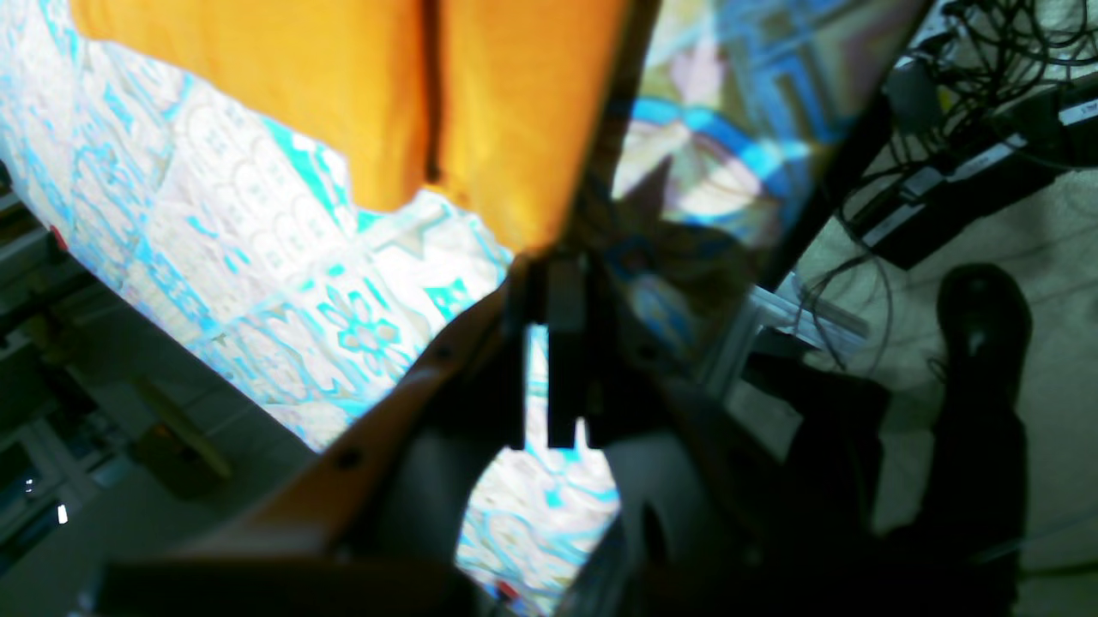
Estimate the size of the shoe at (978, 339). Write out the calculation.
True size ≈ 18.3 cm
Edge pixels: (969, 383), (995, 267)
Size in pixels = √((995 − 969)² + (383 − 267)²) = 119 px
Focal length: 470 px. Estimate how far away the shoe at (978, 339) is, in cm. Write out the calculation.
Depth = focal length × true size / size in pixels = 470 × 18.3 / 119 = 72.3 cm
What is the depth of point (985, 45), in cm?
53.3
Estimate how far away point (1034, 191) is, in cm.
60.2
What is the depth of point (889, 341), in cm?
83.1
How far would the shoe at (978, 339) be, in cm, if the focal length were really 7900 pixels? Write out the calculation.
Depth = focal length × true size / size in pixels = 7900 × 18.3 / 119 = 1214.9 cm
